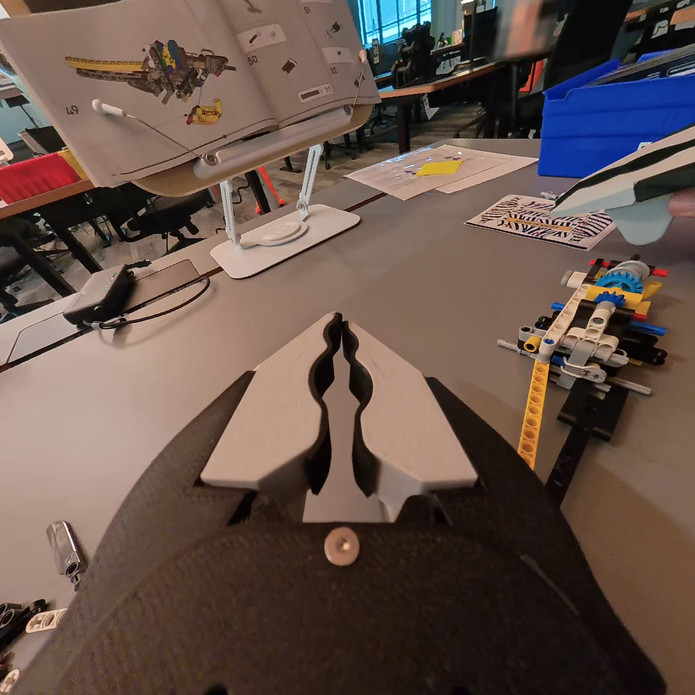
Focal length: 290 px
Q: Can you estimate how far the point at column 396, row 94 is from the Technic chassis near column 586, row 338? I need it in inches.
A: ~97.5 inches
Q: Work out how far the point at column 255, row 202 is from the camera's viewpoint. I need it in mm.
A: 3291 millimetres from the camera.
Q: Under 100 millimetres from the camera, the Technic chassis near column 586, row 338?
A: no
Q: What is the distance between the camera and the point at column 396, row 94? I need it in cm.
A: Around 196.3 centimetres.
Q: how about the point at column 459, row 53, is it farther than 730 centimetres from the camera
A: no
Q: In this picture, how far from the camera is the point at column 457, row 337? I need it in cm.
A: Approximately 24.4 centimetres.
